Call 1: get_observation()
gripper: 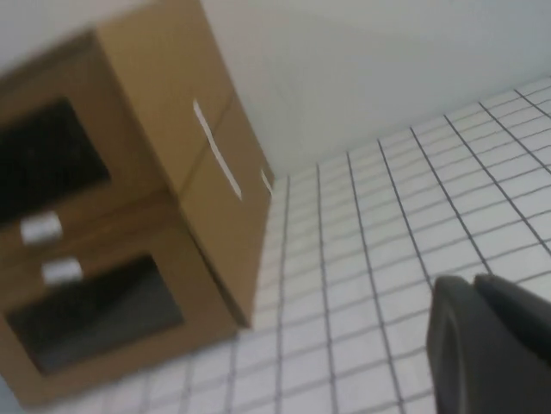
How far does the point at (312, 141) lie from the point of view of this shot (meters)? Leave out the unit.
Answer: 0.765
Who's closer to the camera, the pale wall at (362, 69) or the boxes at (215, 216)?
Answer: boxes
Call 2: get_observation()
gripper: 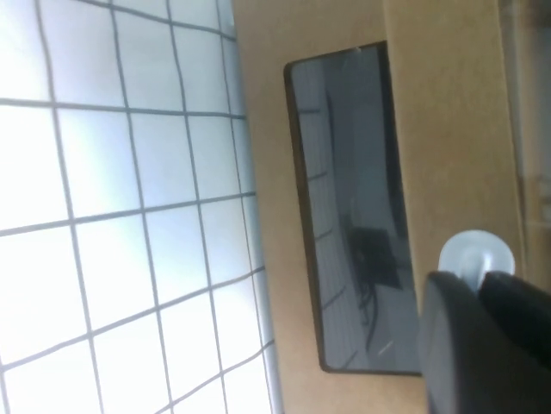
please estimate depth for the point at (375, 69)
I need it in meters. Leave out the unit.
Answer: 0.274
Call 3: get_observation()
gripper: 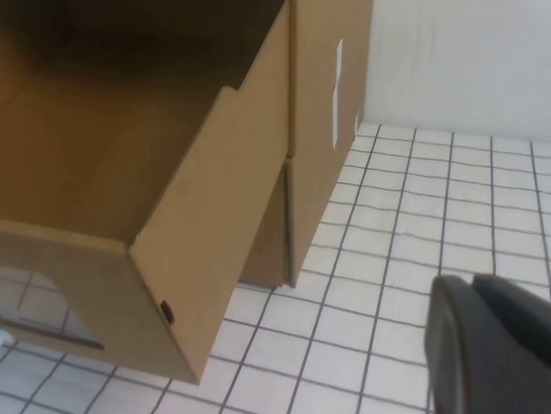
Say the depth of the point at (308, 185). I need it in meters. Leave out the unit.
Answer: 0.462
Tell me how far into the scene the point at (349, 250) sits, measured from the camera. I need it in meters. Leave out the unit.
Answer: 0.513
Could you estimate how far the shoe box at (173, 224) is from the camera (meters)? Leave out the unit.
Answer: 0.223
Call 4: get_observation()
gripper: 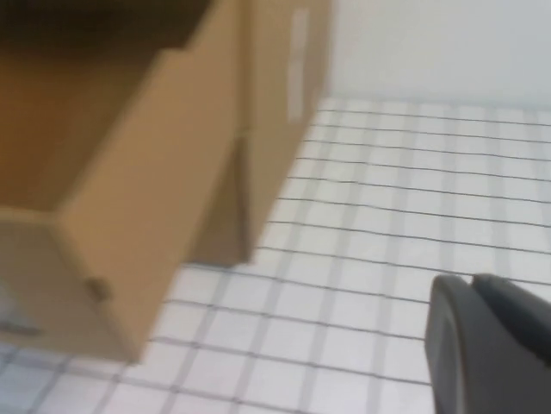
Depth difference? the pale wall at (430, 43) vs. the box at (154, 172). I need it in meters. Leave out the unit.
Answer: 0.385
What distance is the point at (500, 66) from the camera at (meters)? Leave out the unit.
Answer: 0.638
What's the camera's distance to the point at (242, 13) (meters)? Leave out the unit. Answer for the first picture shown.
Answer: 0.685
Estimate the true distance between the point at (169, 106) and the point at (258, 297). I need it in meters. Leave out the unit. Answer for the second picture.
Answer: 0.128
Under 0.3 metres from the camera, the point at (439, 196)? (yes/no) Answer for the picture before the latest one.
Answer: no
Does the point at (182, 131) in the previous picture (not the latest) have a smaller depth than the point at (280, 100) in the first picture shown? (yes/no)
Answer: yes
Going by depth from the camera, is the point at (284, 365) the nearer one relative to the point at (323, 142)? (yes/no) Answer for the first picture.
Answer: yes
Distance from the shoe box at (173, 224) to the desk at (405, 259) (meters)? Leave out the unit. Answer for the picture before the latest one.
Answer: 0.329
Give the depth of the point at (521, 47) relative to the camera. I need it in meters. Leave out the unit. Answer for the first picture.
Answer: 0.683
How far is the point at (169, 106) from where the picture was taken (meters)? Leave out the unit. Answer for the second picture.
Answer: 0.269
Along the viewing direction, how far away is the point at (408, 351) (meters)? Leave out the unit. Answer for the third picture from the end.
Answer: 0.280
